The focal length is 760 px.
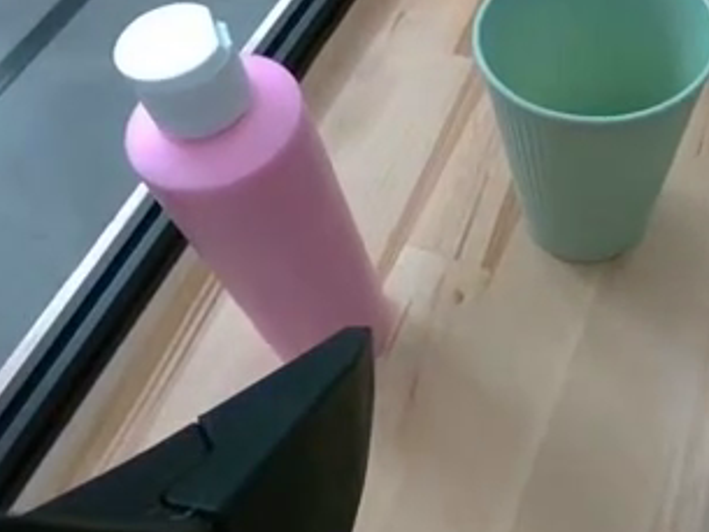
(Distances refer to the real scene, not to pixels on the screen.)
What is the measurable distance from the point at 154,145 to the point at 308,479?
0.484 ft

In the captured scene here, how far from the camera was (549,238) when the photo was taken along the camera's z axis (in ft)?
1.009

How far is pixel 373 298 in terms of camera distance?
0.962 ft

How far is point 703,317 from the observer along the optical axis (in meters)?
0.289

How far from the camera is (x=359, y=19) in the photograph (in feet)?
1.397

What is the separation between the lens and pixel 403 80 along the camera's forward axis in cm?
39.4

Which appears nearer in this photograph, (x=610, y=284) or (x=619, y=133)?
(x=619, y=133)

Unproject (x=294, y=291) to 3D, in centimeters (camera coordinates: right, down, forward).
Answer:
(-1.9, 0.8, 25.3)

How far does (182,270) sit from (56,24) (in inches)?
69.51

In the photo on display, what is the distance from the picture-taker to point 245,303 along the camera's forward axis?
267 mm

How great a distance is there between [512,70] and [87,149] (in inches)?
59.76

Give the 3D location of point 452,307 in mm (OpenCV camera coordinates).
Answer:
(42, 18, 320)

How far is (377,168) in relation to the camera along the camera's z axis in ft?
1.203

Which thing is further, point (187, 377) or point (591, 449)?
point (187, 377)

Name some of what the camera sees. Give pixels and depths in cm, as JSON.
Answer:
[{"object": "green cup", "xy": [596, 98], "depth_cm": 30.5}]

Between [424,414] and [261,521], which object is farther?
[424,414]

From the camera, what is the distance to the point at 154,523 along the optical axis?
2.32 inches

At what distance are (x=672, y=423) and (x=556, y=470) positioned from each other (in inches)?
1.89
